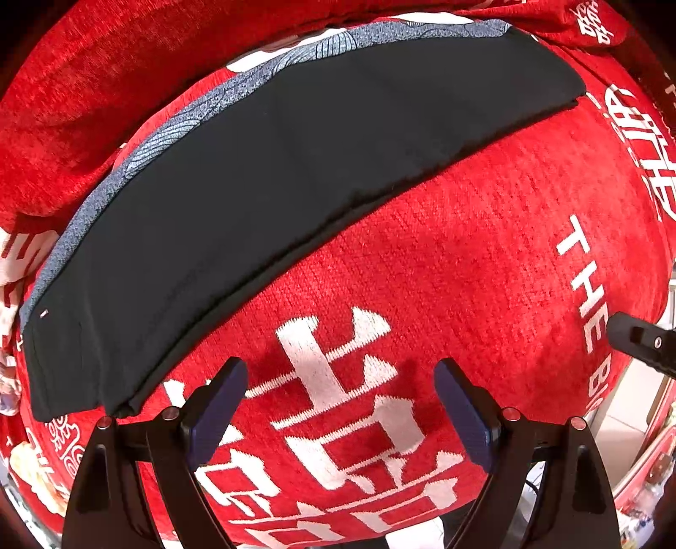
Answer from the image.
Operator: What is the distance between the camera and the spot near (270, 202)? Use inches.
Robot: 5.7 inches
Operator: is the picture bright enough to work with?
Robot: Yes, the middle is well lit, though the extreme corners go dark.
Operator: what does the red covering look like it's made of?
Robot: some kind of soft, fuzzy fabric
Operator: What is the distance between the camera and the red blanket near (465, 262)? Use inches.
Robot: 5.5 inches
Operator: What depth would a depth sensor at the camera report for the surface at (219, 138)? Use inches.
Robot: 5.8 inches
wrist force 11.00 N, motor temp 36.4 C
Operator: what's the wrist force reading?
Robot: 11.00 N
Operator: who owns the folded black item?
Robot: can't tell from the photo
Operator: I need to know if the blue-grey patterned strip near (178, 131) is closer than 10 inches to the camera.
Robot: Yes
